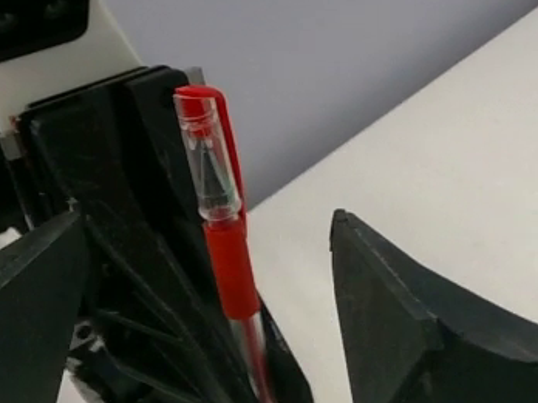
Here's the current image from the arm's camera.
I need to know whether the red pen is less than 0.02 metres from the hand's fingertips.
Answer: No.
